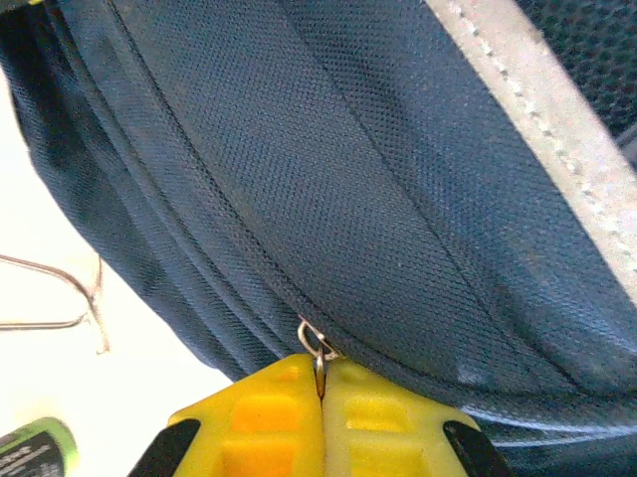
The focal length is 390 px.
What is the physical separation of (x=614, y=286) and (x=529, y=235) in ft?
0.057

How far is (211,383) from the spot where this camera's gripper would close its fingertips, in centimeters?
14.0

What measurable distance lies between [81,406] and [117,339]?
0.187ft

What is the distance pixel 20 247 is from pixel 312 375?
10.40 inches

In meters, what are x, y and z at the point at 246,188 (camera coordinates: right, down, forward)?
(-0.016, -0.012, 0.091)

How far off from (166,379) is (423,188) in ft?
0.651

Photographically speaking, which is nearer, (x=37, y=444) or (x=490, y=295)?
(x=490, y=295)

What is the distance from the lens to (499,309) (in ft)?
0.270

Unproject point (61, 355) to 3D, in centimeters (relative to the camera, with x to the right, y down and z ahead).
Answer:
(-16.4, 7.5, 24.9)

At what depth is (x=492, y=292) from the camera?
83mm

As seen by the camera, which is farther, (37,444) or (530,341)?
(37,444)

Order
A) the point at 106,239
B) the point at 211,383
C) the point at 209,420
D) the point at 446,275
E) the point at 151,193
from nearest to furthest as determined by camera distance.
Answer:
the point at 209,420, the point at 446,275, the point at 151,193, the point at 106,239, the point at 211,383

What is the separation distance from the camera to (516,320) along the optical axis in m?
0.082

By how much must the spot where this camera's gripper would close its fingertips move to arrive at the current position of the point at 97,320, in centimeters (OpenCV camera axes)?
(-13.5, 1.6, 14.3)

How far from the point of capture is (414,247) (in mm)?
84

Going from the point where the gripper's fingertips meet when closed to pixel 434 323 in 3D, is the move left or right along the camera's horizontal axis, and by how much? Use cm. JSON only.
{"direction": "right", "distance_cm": 2.4}

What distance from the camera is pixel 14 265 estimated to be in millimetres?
260

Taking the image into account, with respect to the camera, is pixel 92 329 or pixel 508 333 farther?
pixel 92 329

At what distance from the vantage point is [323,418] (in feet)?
0.212

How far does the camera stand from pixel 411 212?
0.084 metres

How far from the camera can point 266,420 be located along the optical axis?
73 millimetres

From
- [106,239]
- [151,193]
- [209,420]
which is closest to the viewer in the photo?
[209,420]

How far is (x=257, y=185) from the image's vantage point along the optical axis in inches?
3.56

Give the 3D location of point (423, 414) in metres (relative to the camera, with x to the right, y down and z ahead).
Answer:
(0.018, 0.030, 0.066)

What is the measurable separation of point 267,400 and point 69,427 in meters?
0.250

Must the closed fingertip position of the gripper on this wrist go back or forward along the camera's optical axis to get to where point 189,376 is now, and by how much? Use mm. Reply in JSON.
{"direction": "forward", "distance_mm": 123}

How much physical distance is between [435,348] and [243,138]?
0.063 meters
